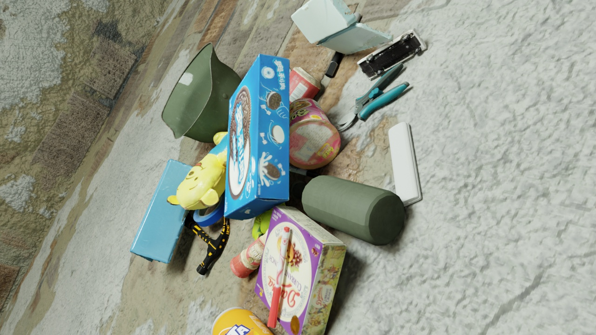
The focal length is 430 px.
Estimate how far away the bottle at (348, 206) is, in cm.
61.3
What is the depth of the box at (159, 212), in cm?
99.8
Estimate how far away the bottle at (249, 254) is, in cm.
73.3
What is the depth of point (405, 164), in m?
0.58
